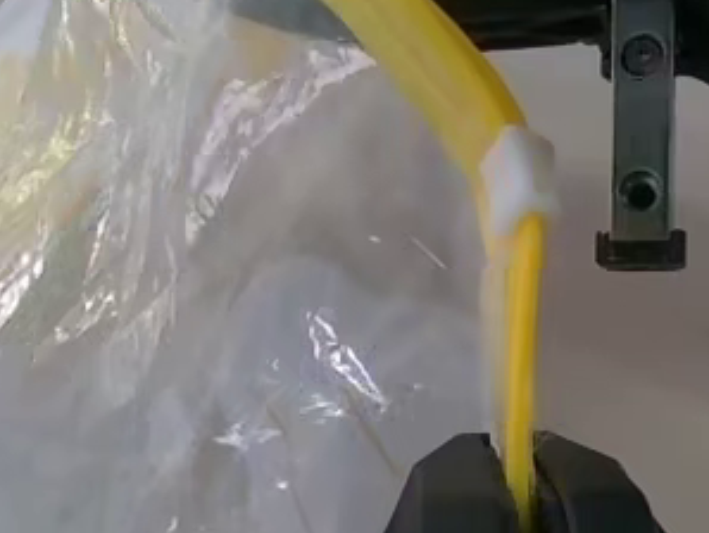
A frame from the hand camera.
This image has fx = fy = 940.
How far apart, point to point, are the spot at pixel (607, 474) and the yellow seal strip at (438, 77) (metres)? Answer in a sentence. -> The straight-line distance between the spot at pixel (607, 474) and the yellow seal strip at (438, 77) is 0.05 m.
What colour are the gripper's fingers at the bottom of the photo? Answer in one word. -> Black
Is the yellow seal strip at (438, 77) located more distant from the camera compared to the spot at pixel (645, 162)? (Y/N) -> N
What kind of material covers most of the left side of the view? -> Shiny, clear plastic
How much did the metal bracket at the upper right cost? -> Can't tell from the photo
